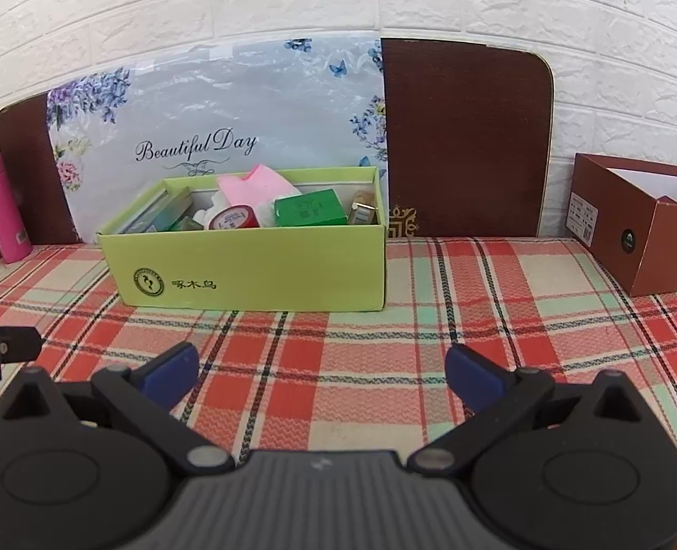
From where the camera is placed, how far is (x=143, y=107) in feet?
1.372

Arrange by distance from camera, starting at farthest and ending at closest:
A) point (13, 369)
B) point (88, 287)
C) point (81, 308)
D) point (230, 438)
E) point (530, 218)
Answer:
point (530, 218) → point (88, 287) → point (81, 308) → point (13, 369) → point (230, 438)

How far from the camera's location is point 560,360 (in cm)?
28.9

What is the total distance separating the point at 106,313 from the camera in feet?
1.193

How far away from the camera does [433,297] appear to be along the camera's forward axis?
0.374 metres

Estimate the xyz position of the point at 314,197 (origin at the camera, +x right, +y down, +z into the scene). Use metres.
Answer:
(-0.023, -0.076, 0.373)

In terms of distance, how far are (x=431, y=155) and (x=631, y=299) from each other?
11.46 inches

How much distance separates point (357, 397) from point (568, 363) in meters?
0.183

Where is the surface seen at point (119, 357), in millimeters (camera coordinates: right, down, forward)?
(-201, 79, 311)

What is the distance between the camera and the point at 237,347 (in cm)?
32.4

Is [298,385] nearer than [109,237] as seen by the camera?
Yes

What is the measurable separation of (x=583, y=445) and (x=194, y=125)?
0.488 m

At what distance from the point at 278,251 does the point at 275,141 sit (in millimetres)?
180

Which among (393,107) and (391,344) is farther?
(393,107)

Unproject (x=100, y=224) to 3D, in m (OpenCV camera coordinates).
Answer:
(-0.368, -0.075, 0.513)

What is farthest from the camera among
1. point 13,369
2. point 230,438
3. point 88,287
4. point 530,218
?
point 530,218

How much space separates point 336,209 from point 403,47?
0.209m

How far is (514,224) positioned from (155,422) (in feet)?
1.631

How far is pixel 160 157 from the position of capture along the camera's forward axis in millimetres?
454

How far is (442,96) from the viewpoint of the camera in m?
0.400

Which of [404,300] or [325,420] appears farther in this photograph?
[404,300]

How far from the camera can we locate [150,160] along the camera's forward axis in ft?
1.500

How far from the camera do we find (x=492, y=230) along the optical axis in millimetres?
480
